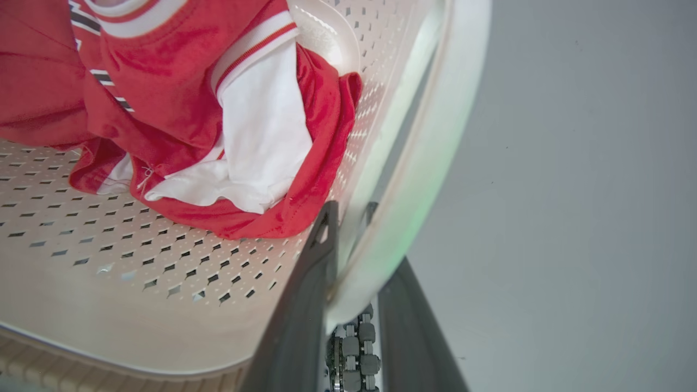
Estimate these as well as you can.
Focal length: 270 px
Weighing point 505,205 against point 138,137 for camera distance, the nearer is point 138,137.
The camera is separated from point 203,155 by eighteen centimetres.
The camera is separated from point 503,264 by forty centimetres.
From the viewpoint of this photo, point 580,185 is forty centimetres away.
Relative to the camera, point 306,178 sits at a depth of sixteen centimetres.
